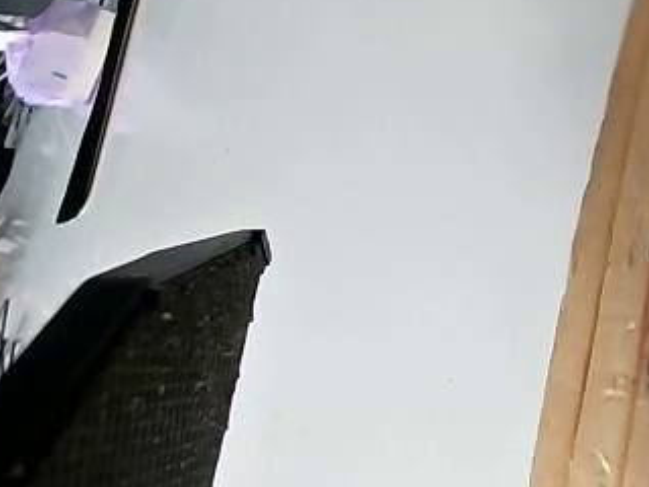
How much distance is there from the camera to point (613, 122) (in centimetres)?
11.0

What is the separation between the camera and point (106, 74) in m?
0.534

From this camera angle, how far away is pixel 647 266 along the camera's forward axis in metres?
0.098

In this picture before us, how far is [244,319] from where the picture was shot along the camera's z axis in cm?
9.8

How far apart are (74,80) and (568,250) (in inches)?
23.32

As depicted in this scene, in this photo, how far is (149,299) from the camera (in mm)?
74

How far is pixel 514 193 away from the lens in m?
0.137

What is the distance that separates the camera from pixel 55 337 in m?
0.070

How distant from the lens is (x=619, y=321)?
100 millimetres

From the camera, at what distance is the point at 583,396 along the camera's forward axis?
10.3cm

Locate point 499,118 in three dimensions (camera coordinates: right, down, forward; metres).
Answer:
(0.044, -0.031, 0.147)

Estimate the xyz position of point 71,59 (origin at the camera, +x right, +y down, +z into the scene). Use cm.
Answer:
(-22.6, -16.9, 60.9)

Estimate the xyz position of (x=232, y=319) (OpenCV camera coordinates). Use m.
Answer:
(-0.013, 0.011, 0.094)
